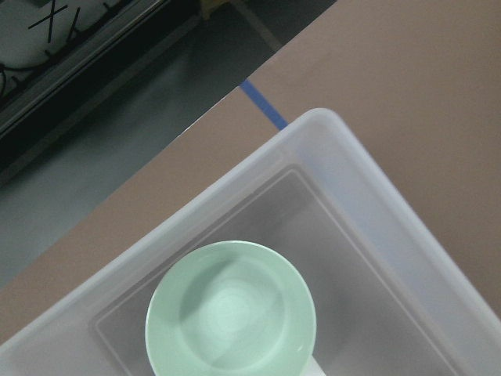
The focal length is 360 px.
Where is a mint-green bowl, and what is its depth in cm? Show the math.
Location: (232, 309)
Edge pixels: (149, 308), (314, 308)
Size in pixels = 314 - 149 = 165 px
Real size: about 12.4 cm
Depth = focal length * real size / size in pixels = 360 * 12.4 / 165 = 27.1 cm
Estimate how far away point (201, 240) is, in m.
0.31
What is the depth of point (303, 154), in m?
0.31
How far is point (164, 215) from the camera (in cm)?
31.3
